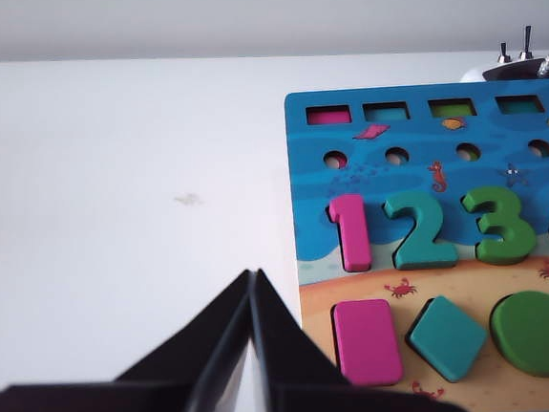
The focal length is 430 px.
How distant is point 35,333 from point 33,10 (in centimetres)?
38.4

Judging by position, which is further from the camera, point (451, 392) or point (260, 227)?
point (260, 227)

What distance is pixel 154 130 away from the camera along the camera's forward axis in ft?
1.139

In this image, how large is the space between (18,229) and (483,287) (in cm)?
26.2

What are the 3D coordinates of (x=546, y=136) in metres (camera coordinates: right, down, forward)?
(0.144, -0.037, 0.231)

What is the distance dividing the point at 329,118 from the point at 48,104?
0.881 ft

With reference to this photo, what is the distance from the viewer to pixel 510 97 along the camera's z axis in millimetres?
248

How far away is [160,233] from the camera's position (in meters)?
0.263

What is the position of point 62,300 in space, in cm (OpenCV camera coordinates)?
(-11.0, 4.9, 22.6)

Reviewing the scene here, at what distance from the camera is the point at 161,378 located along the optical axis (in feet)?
0.216

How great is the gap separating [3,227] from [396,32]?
0.436 meters

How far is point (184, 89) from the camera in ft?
1.290

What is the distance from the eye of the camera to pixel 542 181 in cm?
21.5

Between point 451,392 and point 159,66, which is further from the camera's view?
point 159,66

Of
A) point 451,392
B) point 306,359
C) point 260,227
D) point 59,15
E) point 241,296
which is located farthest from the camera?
point 59,15

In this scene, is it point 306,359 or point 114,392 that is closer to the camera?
point 114,392

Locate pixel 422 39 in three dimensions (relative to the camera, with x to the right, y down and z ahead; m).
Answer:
(0.171, -0.192, 0.507)

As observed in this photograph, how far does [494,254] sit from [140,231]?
0.633ft

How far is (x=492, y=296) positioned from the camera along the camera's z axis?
0.182 metres

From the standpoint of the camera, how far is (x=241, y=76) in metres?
0.408

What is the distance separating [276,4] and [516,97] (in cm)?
29.5

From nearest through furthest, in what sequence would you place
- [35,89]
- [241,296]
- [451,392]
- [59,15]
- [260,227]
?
[241,296], [451,392], [260,227], [35,89], [59,15]

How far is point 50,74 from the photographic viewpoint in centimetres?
42.2
